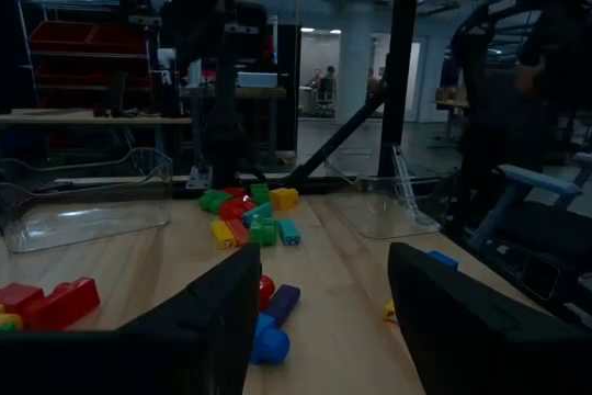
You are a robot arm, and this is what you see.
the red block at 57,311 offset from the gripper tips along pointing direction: 19.2 centimeters.
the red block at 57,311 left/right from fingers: Left by 24.8 centimeters.
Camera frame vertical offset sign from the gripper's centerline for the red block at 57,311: Down.
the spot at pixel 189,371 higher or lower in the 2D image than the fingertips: Lower.
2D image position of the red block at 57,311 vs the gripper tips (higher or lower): Lower.
